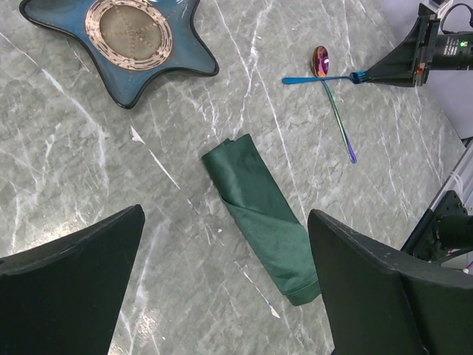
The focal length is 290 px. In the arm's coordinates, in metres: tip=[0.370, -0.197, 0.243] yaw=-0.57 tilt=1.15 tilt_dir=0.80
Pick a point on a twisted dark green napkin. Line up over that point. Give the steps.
Twisted dark green napkin: at (252, 196)
Spot straight below the gripper: (155, 231)
Offset right in the picture: about 0.121 m
Offset up in the picture: about 0.049 m
Picture right, in the arm's axes = (cos(yaw), sin(yaw)) = (cos(-0.57), sin(-0.57)) = (0.842, -0.540)
Picture up, in the arm's axes = (-sin(yaw), cos(yaw)) = (0.540, 0.842)
Move = offset right * picture right + offset up * picture up = 0.121 * (0.842, -0.540) + 0.049 * (0.540, 0.842) = (0.128, -0.024) m
New position = tip + move = (0.370, -0.197) + (0.128, -0.024) = (0.498, -0.221) m
Length of the move = sqrt(0.128^2 + (-0.024)^2) = 0.130 m
Lined up to begin with (within 0.02 m)? 0.130 >= 0.02, so no
